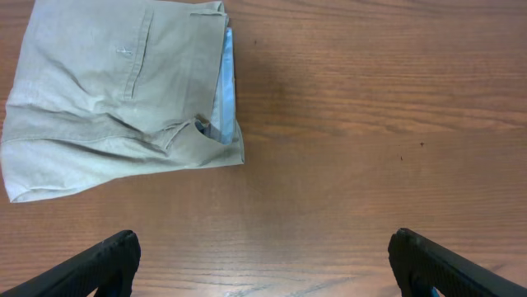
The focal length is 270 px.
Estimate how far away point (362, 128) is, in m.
0.375
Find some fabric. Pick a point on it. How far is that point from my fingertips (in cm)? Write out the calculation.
Where the fingertips would meet: at (262, 243), depth ≈ 9.5 cm
Fabric: at (109, 107), depth ≈ 34.3 cm
Ahead = object depth − fingertip depth = 34.3 − 9.5 = 24.8 cm
Right of the fingertips ≈ -20.1 cm
Down from the fingertips ≈ -8.7 cm
Distance = √(ahead² + right² + down²) = √(24.8² + (-20.1)² + (-8.7)²) = 33.1 cm
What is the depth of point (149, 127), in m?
0.339
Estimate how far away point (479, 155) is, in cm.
37.3
